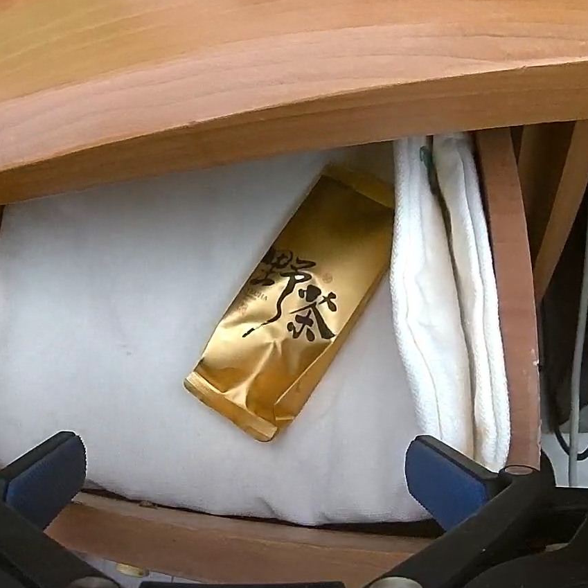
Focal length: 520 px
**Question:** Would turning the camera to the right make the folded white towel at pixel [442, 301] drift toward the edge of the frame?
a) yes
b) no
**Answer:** b)

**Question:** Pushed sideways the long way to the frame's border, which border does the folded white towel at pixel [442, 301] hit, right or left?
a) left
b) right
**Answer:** a)

